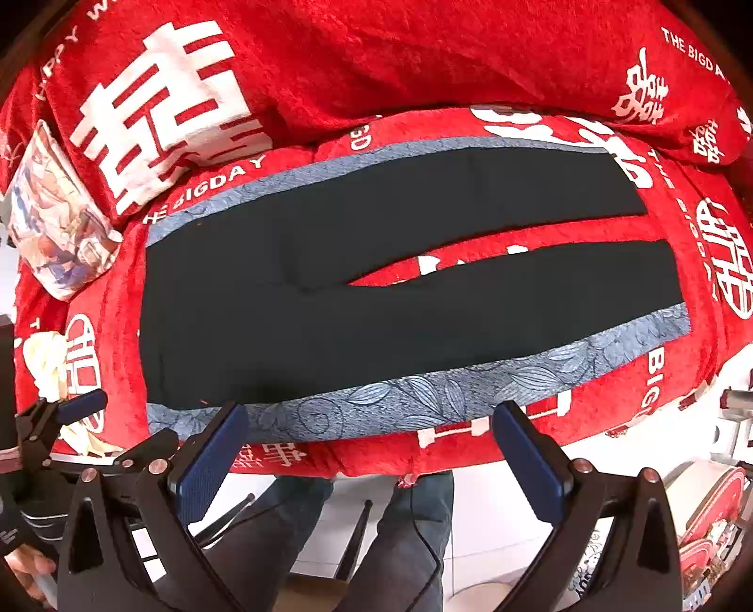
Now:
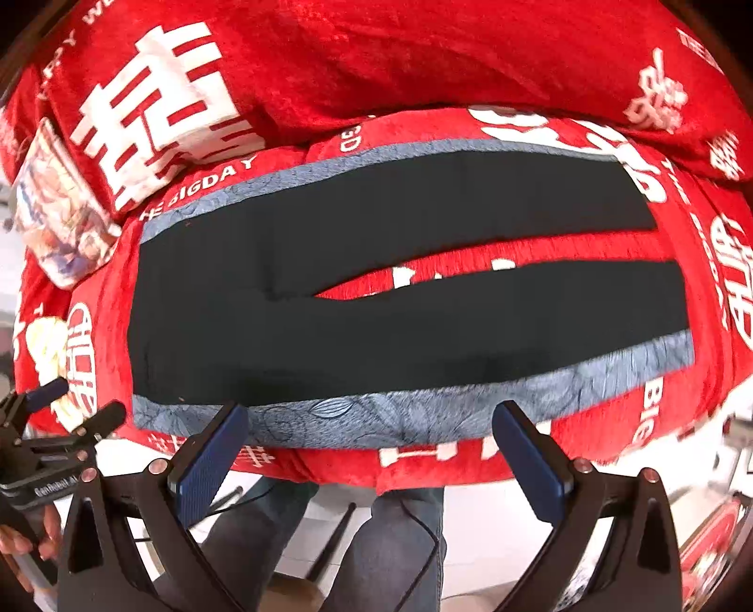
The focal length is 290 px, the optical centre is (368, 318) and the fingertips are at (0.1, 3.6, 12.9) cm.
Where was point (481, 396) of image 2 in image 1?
[510, 369]
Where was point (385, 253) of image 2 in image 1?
[409, 243]
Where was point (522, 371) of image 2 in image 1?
[545, 344]
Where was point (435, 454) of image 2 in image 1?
[470, 430]
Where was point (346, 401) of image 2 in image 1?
[384, 385]
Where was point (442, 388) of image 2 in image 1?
[475, 365]
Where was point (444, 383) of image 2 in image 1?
[475, 361]
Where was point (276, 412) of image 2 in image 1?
[312, 404]
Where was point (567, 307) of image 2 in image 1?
[577, 286]
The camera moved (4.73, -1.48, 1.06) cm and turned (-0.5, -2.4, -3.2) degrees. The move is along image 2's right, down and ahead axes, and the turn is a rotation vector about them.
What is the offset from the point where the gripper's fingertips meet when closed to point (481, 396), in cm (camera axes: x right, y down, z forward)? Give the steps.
In image 1: (510, 369)
Lens distortion: too large to triangulate
Depth by eye ≈ 25.5 cm
Right of the camera ≈ 10.8 cm
Down from the camera ≈ 7.4 cm
From the fingertips = (right, down, depth) − fingertips = (10.8, 7.4, 25.5) − (0.1, 3.6, 12.9) = (10.7, 3.8, 12.6) cm
Between the fingers? no
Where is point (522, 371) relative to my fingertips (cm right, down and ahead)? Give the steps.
In image 1: (545, 344)
Lens distortion: too large to triangulate
Depth by eye ≈ 24.8 cm
Right of the camera ≈ 14.9 cm
Down from the camera ≈ 5.1 cm
From the fingertips = (right, down, depth) − fingertips = (14.9, 5.1, 24.8) − (0.1, 3.6, 12.9) = (14.8, 1.5, 11.9) cm
Between the fingers? no
